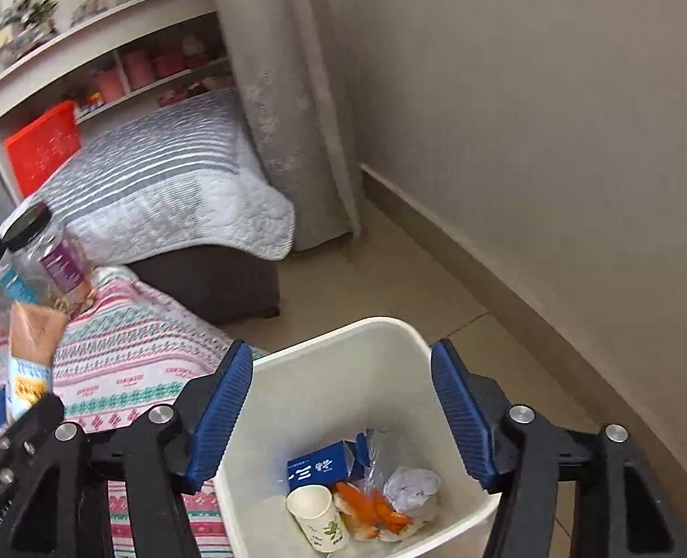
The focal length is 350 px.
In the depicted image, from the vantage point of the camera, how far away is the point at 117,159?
1.673 feet

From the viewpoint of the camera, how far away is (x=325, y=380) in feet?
1.206

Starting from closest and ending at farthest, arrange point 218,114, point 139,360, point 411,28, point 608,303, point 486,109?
point 139,360
point 608,303
point 486,109
point 411,28
point 218,114

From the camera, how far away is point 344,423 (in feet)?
1.433

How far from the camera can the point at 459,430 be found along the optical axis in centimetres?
8.4

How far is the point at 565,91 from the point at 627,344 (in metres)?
0.355

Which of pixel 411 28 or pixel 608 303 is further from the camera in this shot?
pixel 411 28

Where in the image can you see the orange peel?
(372, 509)

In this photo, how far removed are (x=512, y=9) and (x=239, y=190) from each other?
1.539ft

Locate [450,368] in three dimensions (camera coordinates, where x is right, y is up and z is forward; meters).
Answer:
(0.031, -0.026, 0.096)

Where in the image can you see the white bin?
(456, 517)

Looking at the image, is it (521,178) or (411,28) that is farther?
(411,28)

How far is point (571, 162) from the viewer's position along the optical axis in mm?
359

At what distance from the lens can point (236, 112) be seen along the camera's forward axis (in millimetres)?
659

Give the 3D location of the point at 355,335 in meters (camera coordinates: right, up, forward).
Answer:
(0.012, -0.057, 0.348)

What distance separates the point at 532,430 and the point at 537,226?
0.487 m

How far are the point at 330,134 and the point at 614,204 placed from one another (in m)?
0.515

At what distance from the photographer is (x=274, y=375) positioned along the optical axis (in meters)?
0.339

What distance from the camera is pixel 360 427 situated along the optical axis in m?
0.456
